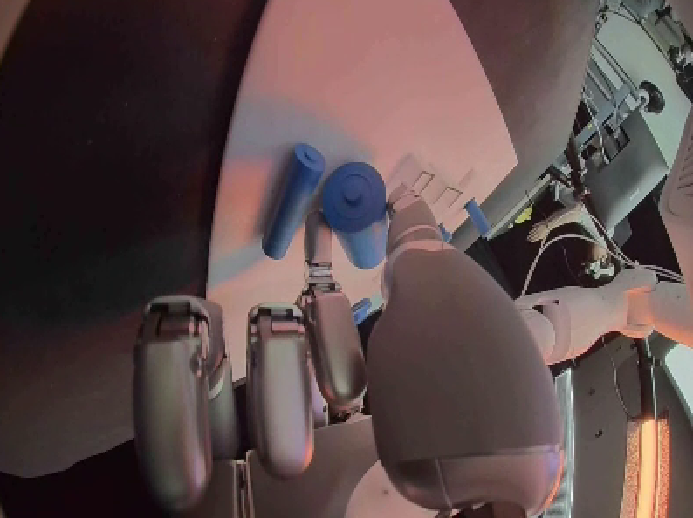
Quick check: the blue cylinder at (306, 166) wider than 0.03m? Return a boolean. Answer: false
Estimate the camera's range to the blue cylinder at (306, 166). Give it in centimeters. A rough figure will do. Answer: 9cm
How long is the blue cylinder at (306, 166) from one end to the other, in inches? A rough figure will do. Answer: 2in
